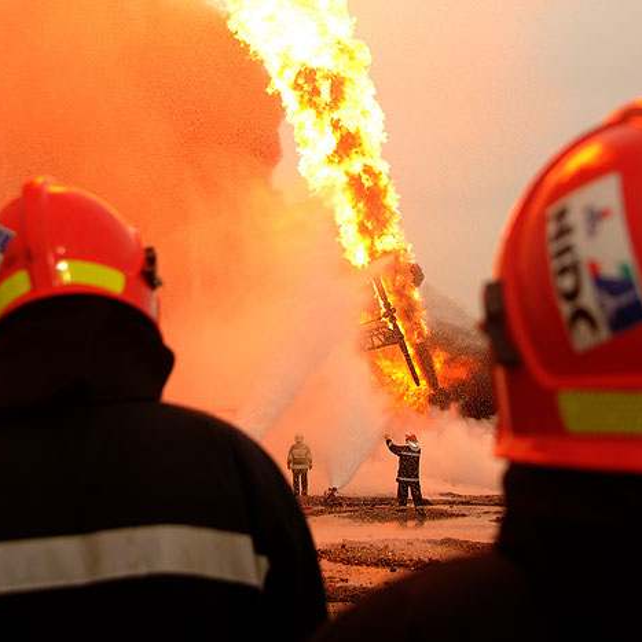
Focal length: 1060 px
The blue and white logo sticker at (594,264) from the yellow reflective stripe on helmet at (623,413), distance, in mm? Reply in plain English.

The distance separating the blue and white logo sticker at (594,264) and the yellow reflective stripe on helmet at (623,413) is roughly 109 millimeters.

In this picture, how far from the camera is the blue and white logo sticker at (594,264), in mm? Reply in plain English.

Seen from the camera, the blue and white logo sticker at (594,264) lies at a depth of 764 millimeters.

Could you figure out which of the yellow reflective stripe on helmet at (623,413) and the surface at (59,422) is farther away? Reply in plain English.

Looking at the yellow reflective stripe on helmet at (623,413) and the surface at (59,422), the one further back is the surface at (59,422).

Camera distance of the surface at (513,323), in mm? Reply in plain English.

The distance between the lens and the surface at (513,323) is 824 millimeters.

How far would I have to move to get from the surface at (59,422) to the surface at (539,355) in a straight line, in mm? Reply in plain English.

The straight-line distance between the surface at (59,422) and the surface at (539,355) is 505 millimeters.

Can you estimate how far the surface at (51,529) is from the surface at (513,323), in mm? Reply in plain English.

The straight-line distance between the surface at (513,323) and the surface at (51,529) is 493 millimeters.

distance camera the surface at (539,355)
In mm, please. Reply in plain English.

The estimated depth of the surface at (539,355) from the camera is 814 millimeters.

